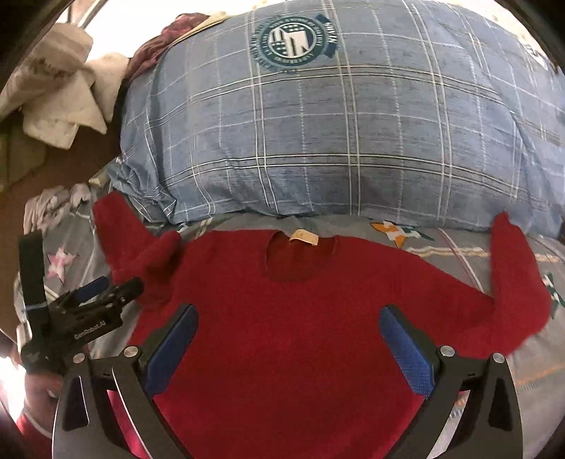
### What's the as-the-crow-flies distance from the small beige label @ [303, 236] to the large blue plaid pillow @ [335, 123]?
7.9 inches

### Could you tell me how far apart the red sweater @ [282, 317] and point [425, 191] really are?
12.1 inches

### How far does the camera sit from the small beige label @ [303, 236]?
12.9 inches

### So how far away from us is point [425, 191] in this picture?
12.4 inches

